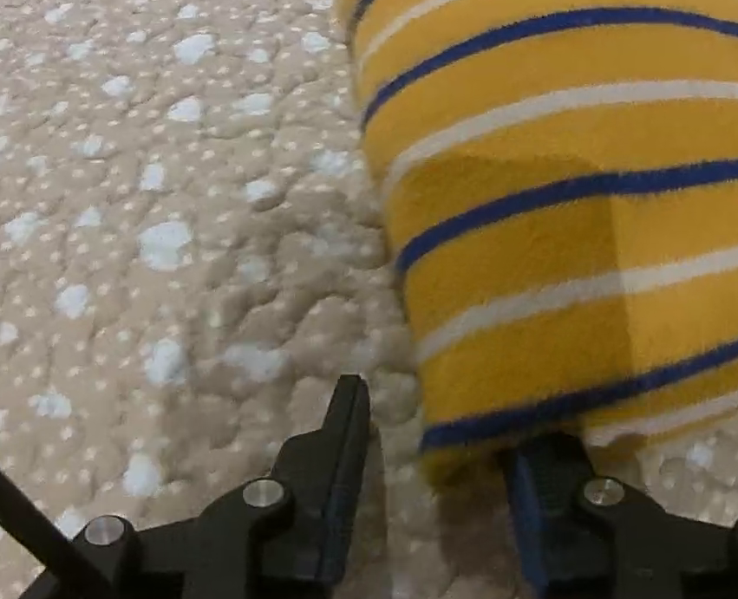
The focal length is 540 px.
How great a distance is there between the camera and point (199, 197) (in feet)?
0.53

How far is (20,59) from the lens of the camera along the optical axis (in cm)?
19.5

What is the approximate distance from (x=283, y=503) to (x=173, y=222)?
0.345ft

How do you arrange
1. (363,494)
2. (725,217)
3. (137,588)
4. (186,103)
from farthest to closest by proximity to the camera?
(186,103), (363,494), (725,217), (137,588)

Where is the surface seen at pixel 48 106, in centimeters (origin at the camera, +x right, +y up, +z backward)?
(-13.4, 7.5, -18.0)

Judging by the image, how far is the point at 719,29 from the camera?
0.11 m

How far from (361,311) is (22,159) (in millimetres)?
145

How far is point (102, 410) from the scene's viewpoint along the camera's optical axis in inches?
5.18

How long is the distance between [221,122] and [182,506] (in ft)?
0.41

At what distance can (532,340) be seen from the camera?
0.10 metres

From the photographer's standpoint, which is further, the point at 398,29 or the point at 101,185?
the point at 101,185

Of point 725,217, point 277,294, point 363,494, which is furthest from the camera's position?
point 277,294

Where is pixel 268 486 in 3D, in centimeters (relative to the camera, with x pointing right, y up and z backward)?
(-1.7, -3.1, -8.4)

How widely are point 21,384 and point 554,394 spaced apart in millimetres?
144

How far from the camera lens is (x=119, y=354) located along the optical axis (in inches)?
5.45

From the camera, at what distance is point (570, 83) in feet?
0.34

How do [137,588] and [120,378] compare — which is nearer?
[137,588]

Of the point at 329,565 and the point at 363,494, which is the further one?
the point at 363,494

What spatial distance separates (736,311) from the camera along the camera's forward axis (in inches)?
3.70

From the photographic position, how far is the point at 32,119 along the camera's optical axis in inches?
6.97

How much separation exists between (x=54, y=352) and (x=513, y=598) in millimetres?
140

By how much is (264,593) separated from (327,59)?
0.18m

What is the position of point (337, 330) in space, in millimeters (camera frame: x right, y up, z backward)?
(-8, -8, -142)
